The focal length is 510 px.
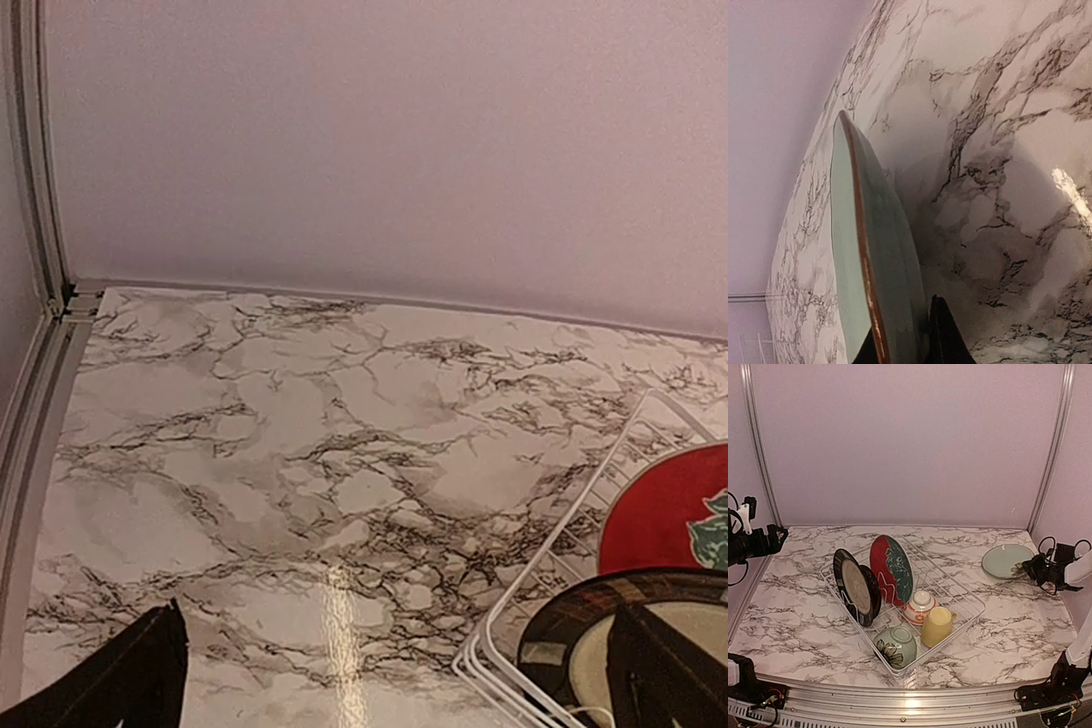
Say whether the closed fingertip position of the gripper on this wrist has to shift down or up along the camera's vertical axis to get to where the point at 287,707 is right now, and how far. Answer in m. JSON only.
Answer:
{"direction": "down", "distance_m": 0.172}

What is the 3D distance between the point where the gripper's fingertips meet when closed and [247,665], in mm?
269

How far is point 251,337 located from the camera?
0.51m

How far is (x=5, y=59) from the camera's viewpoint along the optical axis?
0.31m

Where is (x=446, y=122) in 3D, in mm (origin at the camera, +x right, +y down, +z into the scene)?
(78, -236, 457)

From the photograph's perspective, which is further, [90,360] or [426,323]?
[426,323]

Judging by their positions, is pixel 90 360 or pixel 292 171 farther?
pixel 292 171

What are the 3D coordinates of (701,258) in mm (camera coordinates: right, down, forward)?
(488, -156, 621)

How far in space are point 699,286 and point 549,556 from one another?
0.52 meters

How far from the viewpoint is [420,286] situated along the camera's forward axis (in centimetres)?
60.9

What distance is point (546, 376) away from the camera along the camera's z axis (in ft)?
1.86

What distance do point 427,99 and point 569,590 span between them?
0.42 metres

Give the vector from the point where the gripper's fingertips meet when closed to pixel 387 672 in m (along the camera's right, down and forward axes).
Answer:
(0.009, 0.162, 0.223)

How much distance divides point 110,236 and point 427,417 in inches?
15.24

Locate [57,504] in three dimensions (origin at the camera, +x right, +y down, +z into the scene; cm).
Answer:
(-24.2, 10.8, 34.3)

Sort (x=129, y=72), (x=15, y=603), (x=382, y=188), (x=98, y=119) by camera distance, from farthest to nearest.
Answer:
(x=382, y=188)
(x=98, y=119)
(x=129, y=72)
(x=15, y=603)

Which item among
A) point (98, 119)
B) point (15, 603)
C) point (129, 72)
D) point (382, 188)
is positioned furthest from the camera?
point (382, 188)

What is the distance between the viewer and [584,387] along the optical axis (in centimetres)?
56.9

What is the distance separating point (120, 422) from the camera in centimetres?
40.8

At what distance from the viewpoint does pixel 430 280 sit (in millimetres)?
603

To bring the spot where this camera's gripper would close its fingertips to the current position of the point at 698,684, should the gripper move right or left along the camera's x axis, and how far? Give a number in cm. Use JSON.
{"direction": "right", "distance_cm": 4.4}

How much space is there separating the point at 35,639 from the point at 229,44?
488 millimetres

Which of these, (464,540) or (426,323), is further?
(426,323)

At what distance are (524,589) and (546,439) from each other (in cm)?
17.2

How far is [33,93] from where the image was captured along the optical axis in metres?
0.35

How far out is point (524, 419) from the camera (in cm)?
51.1

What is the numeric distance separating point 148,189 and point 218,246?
0.10 meters
